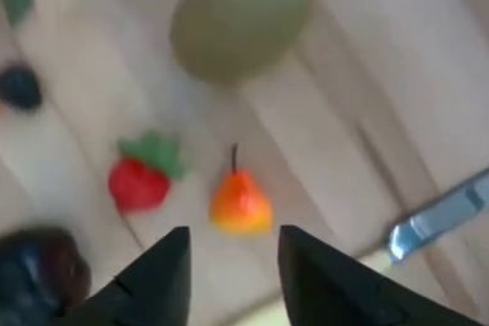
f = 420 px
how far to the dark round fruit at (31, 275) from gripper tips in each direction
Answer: 93 millimeters to the left, then 56 millimeters down, then 70 millimeters forward
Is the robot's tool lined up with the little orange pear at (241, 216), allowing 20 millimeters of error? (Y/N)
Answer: N
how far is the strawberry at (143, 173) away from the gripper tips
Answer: 106 millimeters
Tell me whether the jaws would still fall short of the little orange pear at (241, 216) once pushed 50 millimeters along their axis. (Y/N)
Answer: Y
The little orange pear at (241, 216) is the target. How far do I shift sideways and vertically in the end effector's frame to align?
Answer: 7 millimeters to the right, then 33 millimeters down
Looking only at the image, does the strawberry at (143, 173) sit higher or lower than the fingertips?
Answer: higher
